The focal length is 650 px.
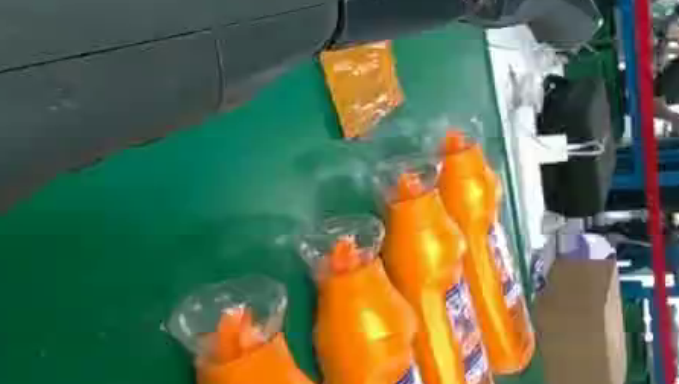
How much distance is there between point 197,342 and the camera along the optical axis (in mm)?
368

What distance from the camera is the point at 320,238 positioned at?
47.0cm

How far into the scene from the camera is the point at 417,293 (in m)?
0.56

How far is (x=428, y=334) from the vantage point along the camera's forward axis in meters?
0.56

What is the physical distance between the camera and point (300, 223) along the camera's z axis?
49.3 cm

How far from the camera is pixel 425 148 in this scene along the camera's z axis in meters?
0.68

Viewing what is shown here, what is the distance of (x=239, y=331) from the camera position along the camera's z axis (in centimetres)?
37.0

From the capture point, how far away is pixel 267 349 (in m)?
0.38

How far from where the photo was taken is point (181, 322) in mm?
374
